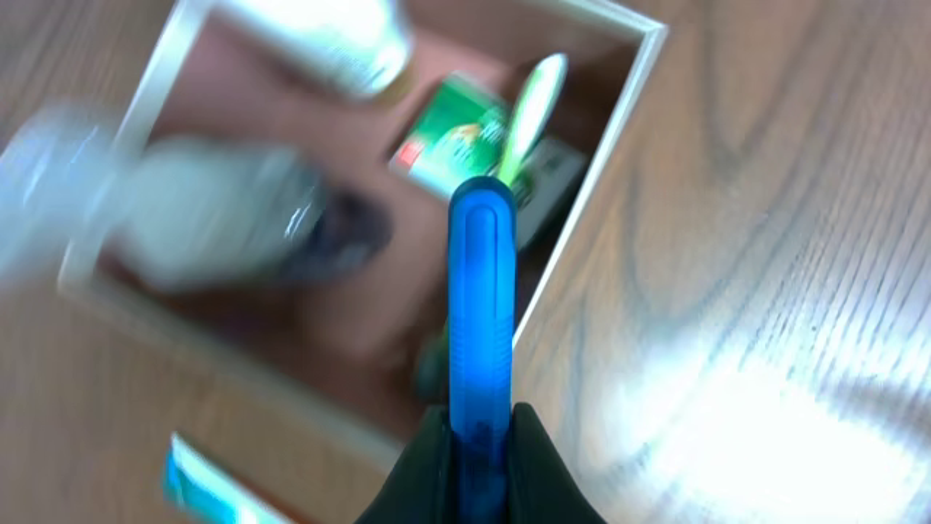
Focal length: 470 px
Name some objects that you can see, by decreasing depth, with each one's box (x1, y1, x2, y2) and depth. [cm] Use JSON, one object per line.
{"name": "cardboard box", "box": [60, 0, 666, 470], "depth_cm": 27.7}
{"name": "green toothbrush", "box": [417, 54, 567, 397], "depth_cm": 22.4}
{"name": "white bottle", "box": [221, 0, 415, 99], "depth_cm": 22.3}

